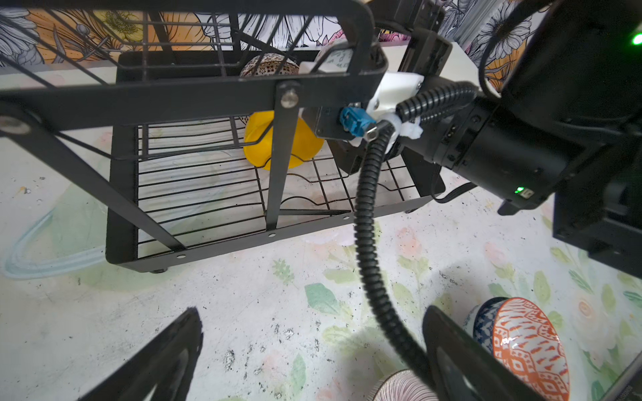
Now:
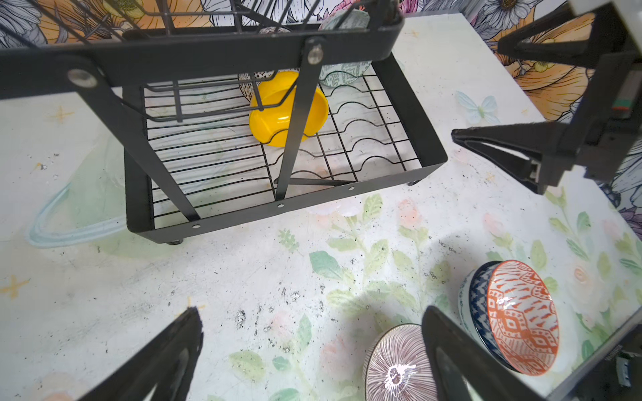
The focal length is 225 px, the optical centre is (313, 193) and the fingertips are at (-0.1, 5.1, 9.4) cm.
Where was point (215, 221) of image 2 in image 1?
[201, 251]
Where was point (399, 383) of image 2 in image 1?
out of view
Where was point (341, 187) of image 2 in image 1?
[335, 217]
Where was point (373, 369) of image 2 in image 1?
out of view
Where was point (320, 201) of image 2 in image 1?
[315, 230]
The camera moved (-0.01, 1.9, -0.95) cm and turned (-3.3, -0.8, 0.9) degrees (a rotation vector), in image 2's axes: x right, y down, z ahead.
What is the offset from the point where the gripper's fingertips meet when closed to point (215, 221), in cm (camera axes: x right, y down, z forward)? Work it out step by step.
In image 1: (201, 251)
Lens distortion: small, but non-square pixels can throw off triangulation
Depth ~ 25.8 cm
Right of the camera ~ -11.2 cm
Down from the camera ~ 3.0 cm
Offset = (right, down, depth) - fingertips = (-11.2, 3.0, 25.8) - (-0.1, 5.1, 9.4) = (-11.1, -2.1, 16.4) cm
If I closed now, would that point be between the fingertips? no
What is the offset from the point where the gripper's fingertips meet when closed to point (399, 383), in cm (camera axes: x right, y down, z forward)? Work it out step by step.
In image 1: out of view, so can't triangulate
Depth ~ 26.2 cm
Right of the camera ~ 10.1 cm
Down from the camera ~ 20.8 cm
Offset = (right, down, depth) - fingertips = (10.1, 20.8, 26.2) - (-0.1, 5.1, 9.4) = (10.2, 15.7, 16.8) cm
If I closed now, would that point be between the fingertips? no
